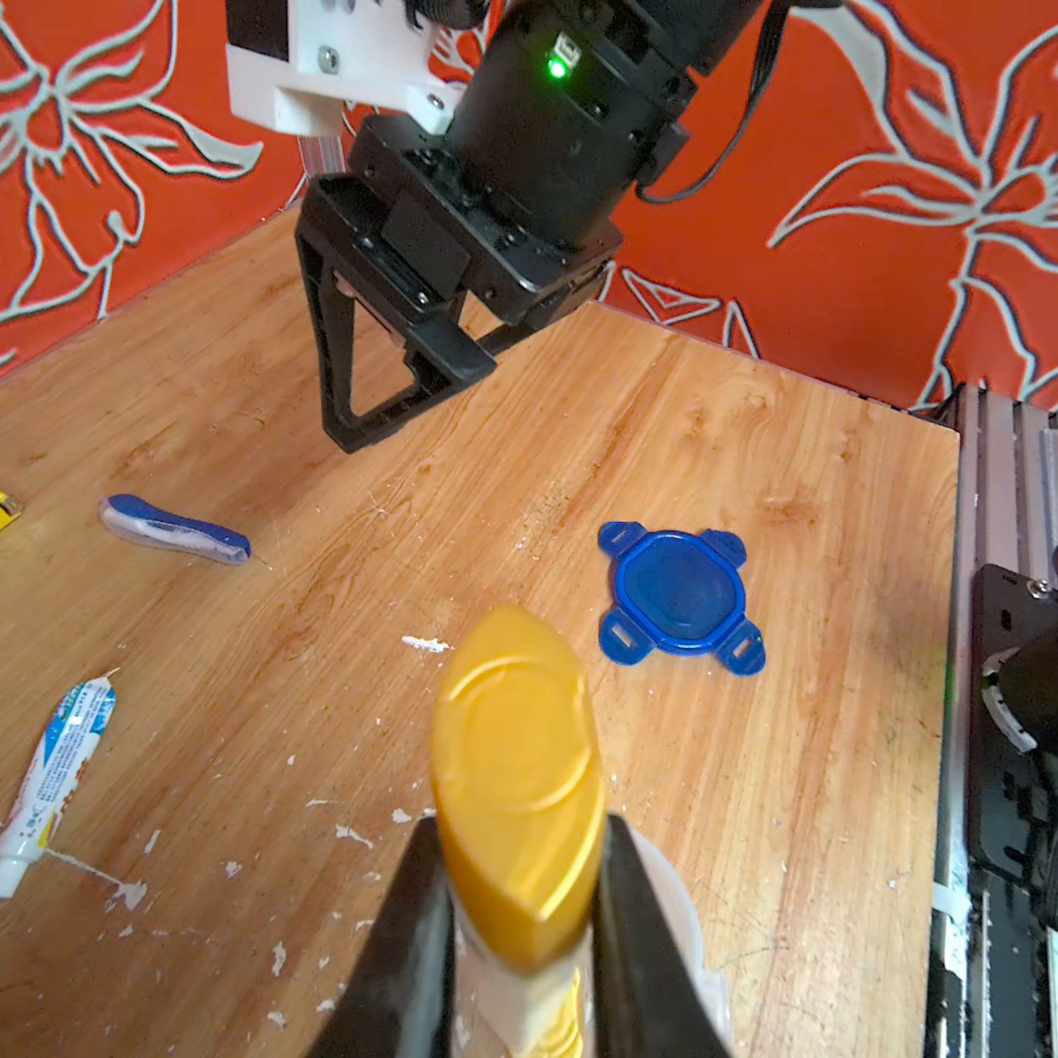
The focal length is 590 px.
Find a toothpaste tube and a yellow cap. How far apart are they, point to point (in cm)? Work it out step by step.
Toothpaste tube: at (63, 755), depth ≈ 29.6 cm
Yellow cap: at (515, 755), depth ≈ 8.4 cm
Gap across the image ≈ 24.5 cm
Depth gap = 29.6 - 8.4 = 21.2 cm
Straight-line distance = sqrt(gap across the image^2 + depth gap^2) = sqrt(24.5^2 + 21.2^2) = 32.4 cm
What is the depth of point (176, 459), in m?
0.438
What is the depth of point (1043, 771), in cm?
32.8
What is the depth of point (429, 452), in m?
0.459
